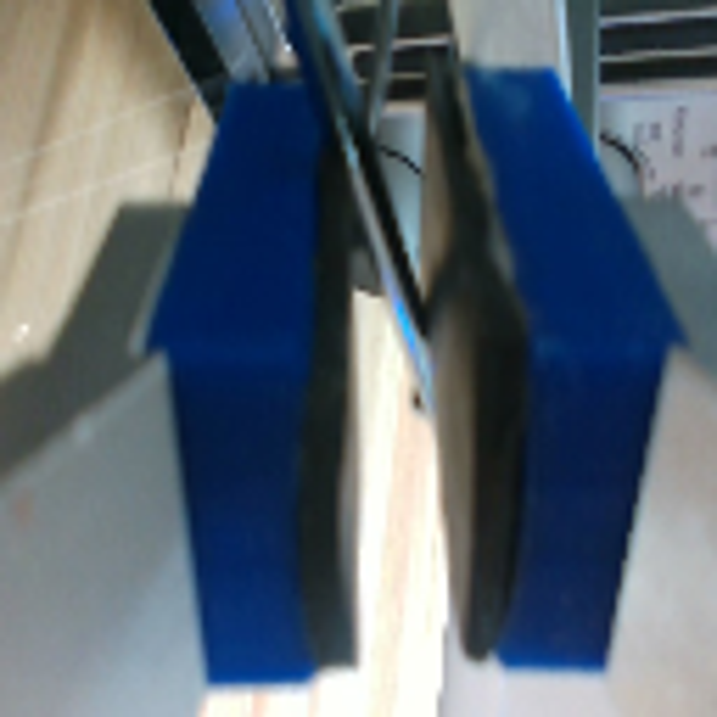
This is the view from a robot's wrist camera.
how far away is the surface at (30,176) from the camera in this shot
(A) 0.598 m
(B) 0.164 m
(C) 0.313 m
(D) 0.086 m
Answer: B
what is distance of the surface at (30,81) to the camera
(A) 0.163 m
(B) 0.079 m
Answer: A
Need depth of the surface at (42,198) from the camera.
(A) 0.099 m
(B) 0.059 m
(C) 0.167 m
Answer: C
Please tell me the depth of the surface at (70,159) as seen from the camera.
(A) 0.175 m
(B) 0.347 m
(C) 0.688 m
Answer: A
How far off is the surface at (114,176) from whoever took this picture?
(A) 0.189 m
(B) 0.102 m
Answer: A
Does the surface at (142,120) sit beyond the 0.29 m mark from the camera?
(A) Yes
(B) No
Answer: B
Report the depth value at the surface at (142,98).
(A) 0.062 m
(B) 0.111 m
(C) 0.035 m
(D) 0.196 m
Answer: D
